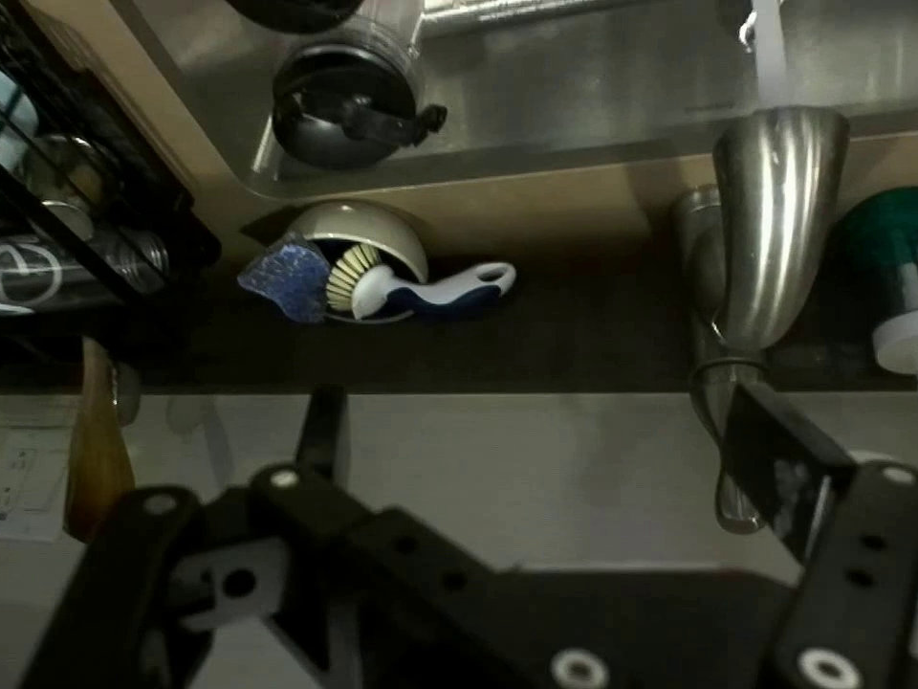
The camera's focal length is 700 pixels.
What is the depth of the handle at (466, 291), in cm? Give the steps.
Real size ~ 10.2 cm
Opposite edges: (390, 303), (512, 284)
Apparent size = sqrt((512 - 390)**2 + (303 - 284)**2) = 123 px
Distance from the camera = focal length * real size / apparent size = 700 * 10.2 / 123 = 58.0 cm
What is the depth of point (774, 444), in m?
0.141
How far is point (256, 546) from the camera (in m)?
0.112
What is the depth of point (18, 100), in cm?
47.8
